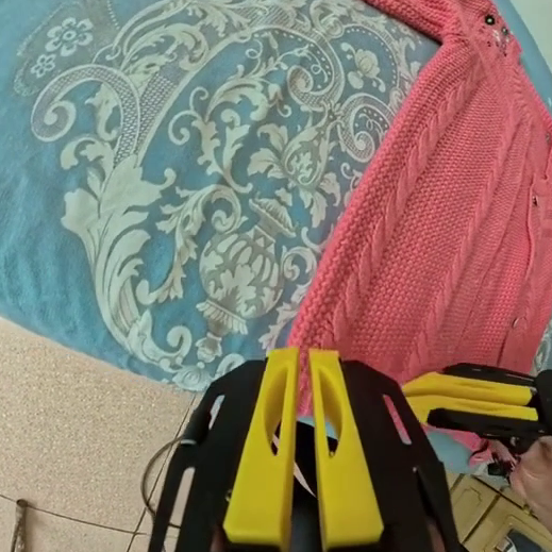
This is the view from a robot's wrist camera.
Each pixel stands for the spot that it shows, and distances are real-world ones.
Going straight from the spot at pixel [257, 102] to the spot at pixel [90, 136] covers 12.8cm.
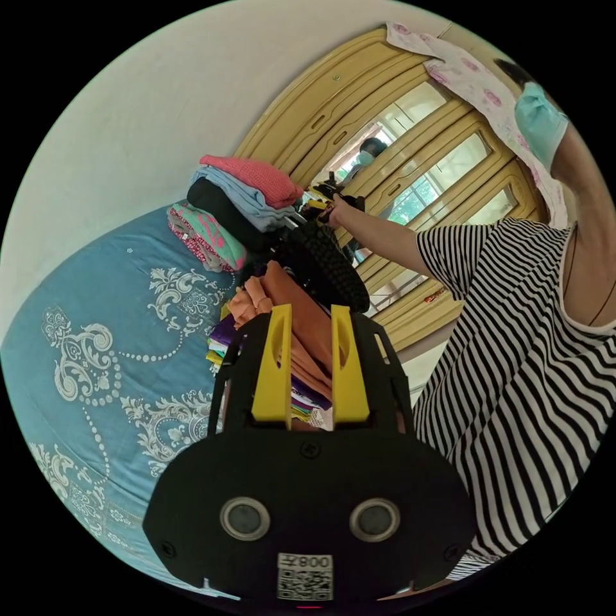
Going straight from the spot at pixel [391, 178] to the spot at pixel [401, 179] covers 5.5cm.
